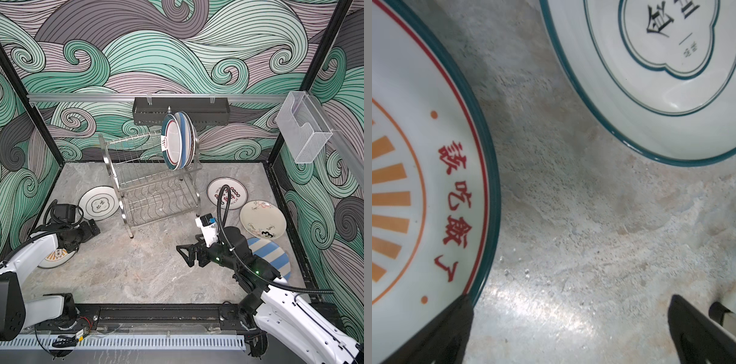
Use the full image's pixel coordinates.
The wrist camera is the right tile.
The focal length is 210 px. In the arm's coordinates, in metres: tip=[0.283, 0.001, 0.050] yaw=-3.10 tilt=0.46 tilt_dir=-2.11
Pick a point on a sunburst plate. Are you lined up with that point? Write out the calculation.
Sunburst plate: at (377, 189)
Spot straight below the gripper: (550, 261)
Offset right in the image: about -0.089 m
Offset up in the image: about 0.050 m
Image right, in the arm's axes = (cos(yaw), sin(yaw)) = (cos(-3.10), sin(-3.10)) = (-0.999, -0.042)
Image up, in the arm's axes = (-sin(yaw), cos(yaw)) = (0.042, -0.999)
Move = offset right * image right + offset up * image up = -0.089 * (-0.999, -0.042) + 0.050 * (0.042, -0.999) = (0.091, -0.046) m
Goal = tip + move = (0.283, 0.001) + (0.091, -0.046) = (0.374, -0.045) m
Length of the move = sqrt(0.091^2 + (-0.046)^2) = 0.102 m
Lined up (within 0.02 m)? 0.102 >= 0.02, so no
